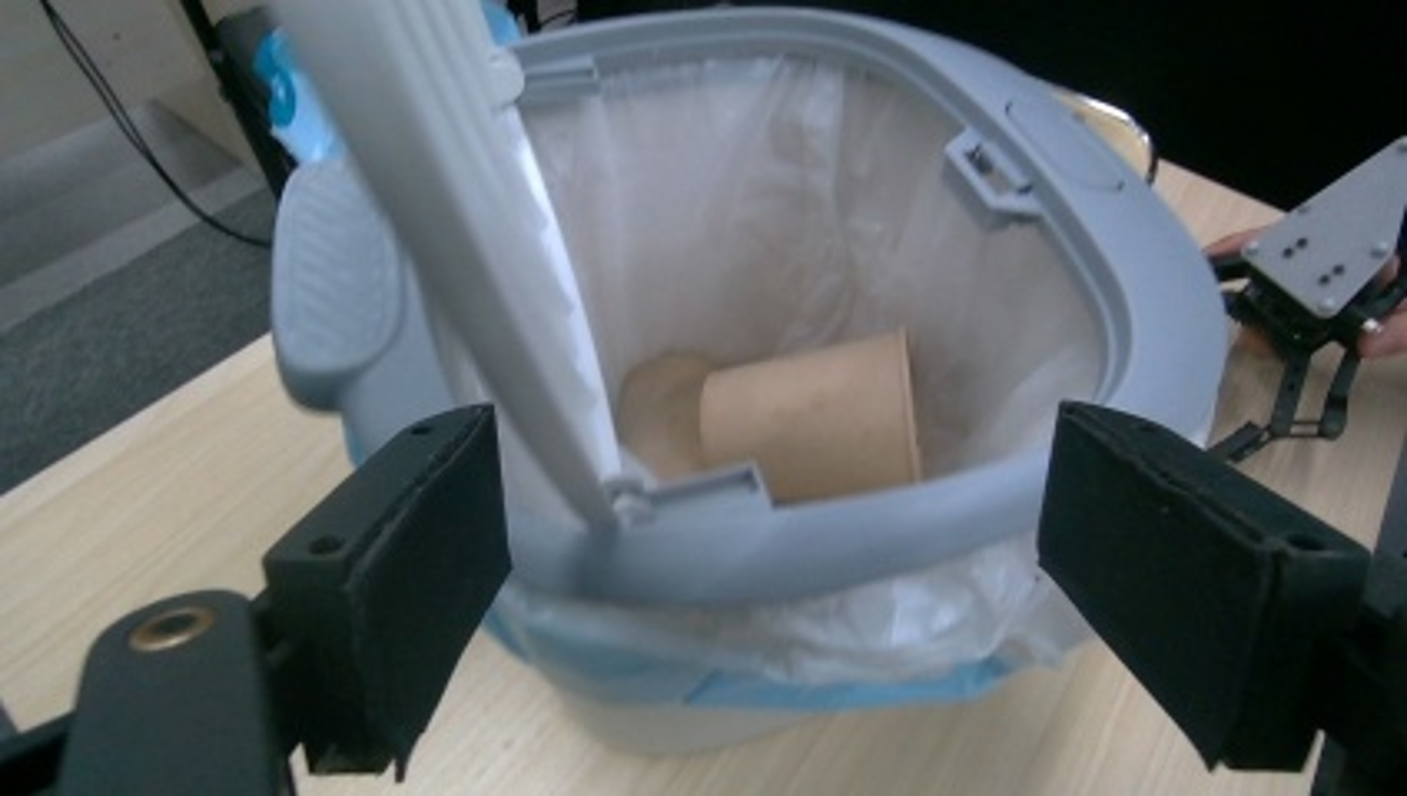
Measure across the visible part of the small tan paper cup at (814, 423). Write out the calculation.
True span: about 8.1 cm
Edges: (701, 444), (910, 406)
Span in the image = sqrt((910 - 701)^2 + (444 - 406)^2) = 212 px
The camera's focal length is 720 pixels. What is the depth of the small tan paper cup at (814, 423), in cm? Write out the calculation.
Distance = focal length * true span / span in the image = 720 * 8.1 / 212 = 27.5 cm
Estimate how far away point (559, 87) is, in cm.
22.0
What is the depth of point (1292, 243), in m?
0.366
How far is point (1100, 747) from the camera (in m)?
0.341
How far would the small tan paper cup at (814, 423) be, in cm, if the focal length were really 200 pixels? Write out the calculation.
Distance = focal length * true span / span in the image = 200 * 8.1 / 212 = 7.6 cm
